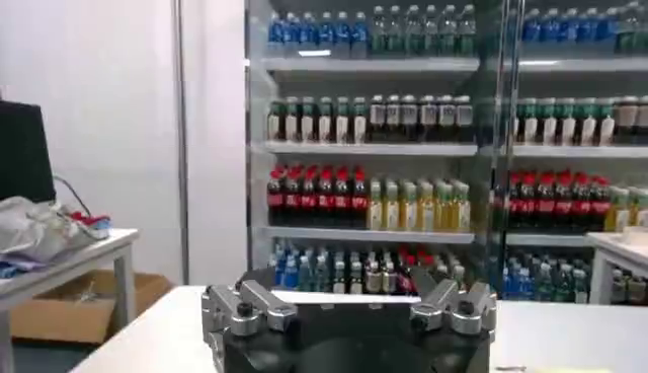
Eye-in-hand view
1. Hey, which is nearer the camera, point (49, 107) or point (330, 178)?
Point (330, 178).
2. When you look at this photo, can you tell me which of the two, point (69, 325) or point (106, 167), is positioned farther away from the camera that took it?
Point (106, 167).
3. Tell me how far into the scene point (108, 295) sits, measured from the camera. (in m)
About 2.10 m.
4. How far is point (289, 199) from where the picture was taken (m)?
About 1.42 m.
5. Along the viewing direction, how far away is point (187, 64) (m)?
About 1.99 m.
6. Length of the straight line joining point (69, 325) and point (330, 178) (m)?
About 1.59 m.
